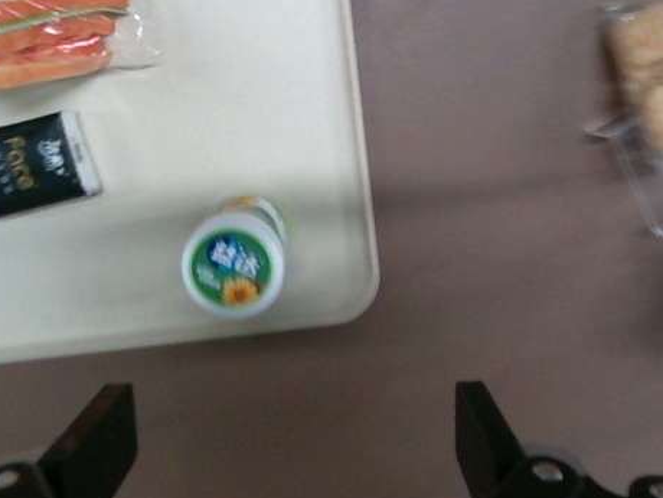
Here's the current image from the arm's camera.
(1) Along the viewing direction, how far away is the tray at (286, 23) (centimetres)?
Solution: 35.5 centimeters.
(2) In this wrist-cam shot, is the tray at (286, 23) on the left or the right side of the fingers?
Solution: Left.
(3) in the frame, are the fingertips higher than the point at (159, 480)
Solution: Yes.
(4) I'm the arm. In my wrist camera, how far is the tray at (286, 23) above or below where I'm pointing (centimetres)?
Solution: 13.7 centimeters up.
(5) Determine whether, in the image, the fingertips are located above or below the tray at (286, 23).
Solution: Below.
